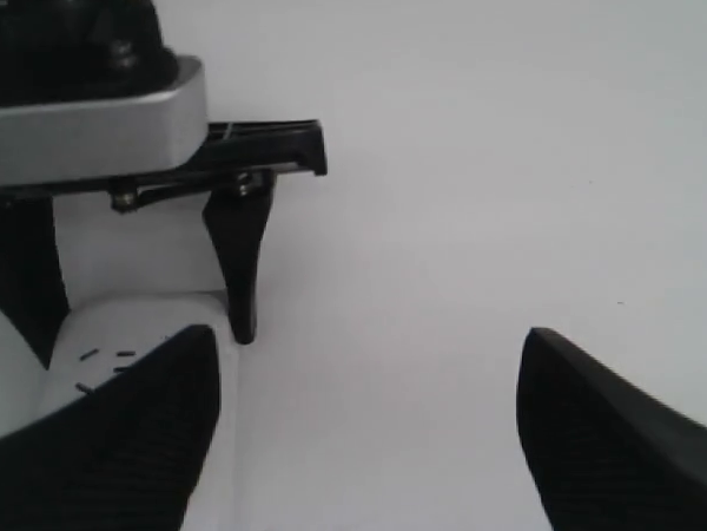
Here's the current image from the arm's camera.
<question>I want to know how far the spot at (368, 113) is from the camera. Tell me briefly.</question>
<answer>Somewhere near 13.0 inches.</answer>
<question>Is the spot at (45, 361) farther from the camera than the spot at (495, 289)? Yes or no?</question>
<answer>No</answer>
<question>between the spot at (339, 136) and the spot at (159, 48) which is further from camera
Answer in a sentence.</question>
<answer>It's the spot at (339, 136).</answer>
